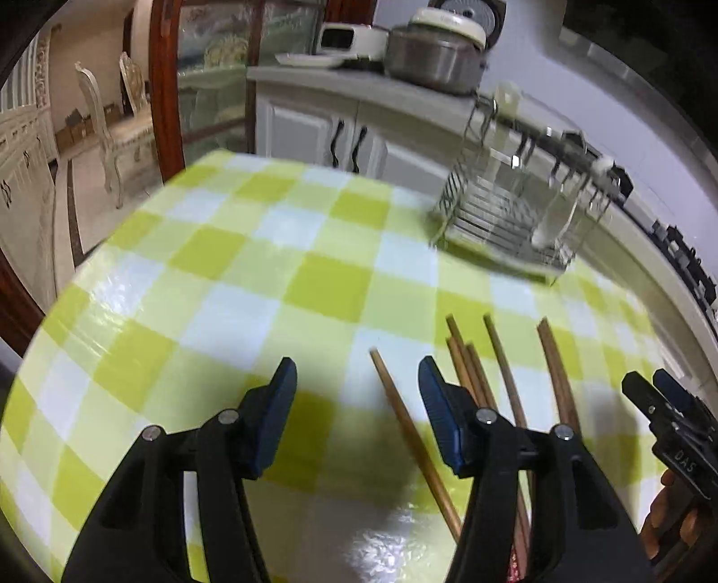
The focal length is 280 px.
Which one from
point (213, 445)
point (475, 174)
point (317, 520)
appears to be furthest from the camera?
point (475, 174)

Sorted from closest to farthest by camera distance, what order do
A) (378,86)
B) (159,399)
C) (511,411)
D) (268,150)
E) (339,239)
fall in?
(159,399), (511,411), (339,239), (378,86), (268,150)

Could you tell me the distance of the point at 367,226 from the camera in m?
0.265

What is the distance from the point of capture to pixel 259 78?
554mm

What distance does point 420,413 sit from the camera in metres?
0.157

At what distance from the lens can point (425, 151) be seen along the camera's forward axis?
48.5 cm

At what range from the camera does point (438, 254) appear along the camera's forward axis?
0.257 metres

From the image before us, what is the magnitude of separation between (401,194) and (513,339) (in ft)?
0.692

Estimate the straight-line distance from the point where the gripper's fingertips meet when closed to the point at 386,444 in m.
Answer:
0.054

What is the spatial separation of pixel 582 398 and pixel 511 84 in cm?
99.5

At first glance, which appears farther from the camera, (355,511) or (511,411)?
(511,411)

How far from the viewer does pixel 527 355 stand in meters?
0.199

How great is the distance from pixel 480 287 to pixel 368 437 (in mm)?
170

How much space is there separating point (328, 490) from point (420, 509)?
5.4 centimetres

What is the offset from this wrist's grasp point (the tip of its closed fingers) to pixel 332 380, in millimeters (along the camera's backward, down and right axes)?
(-32, 17, -16)

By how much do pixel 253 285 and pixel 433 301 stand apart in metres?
0.141

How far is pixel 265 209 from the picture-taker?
0.844 ft

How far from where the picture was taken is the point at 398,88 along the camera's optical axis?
0.437m

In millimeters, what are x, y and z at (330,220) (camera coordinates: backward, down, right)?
(-260, -72, -26)

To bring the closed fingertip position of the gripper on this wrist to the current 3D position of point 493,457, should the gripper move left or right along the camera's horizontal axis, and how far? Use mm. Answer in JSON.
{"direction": "right", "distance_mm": 36}

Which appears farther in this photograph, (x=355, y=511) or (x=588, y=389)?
(x=588, y=389)

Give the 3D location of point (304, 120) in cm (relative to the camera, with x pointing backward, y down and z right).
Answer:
(-59.8, -44.8, -13.7)

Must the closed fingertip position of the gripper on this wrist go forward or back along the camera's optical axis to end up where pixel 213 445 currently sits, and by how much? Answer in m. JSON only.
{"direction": "back", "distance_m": 0.070}

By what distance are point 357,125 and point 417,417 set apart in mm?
586

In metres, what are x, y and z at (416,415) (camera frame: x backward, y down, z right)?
(-0.156, 0.074, 0.035)

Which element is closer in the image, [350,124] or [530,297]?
[530,297]

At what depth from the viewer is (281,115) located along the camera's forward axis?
63.1 cm
